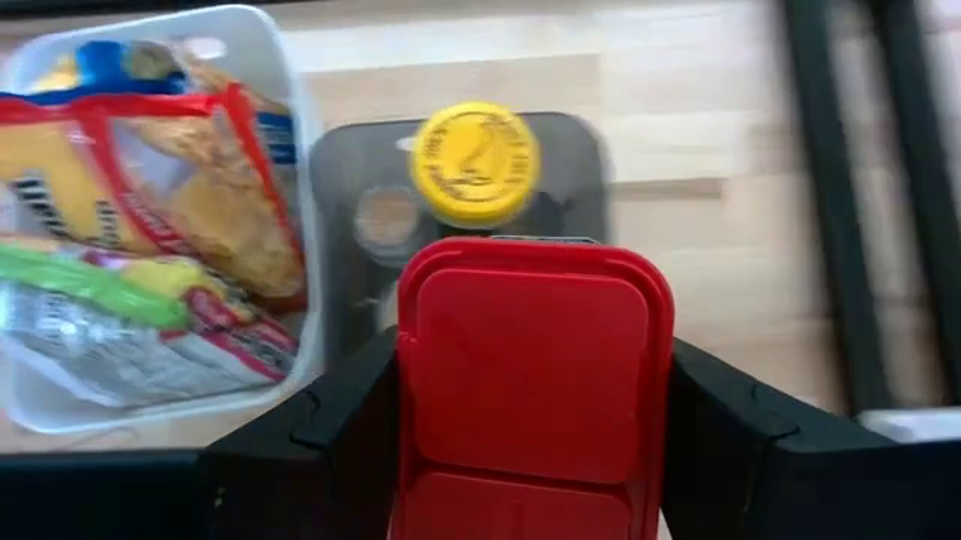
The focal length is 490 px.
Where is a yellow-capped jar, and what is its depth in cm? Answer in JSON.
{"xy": [473, 162], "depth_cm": 18.7}
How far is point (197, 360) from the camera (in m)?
0.213
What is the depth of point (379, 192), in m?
0.247
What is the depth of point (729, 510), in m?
0.066
